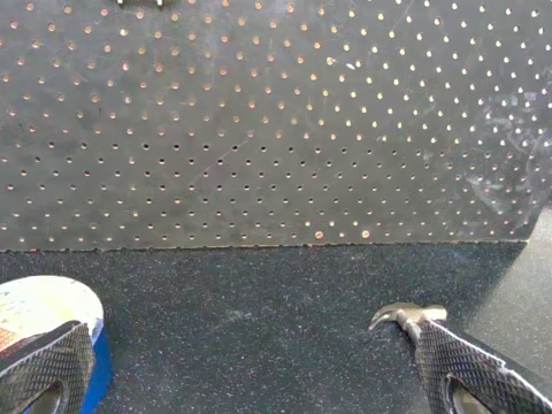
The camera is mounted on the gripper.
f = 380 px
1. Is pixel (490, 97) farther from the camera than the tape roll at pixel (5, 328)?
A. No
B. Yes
B.
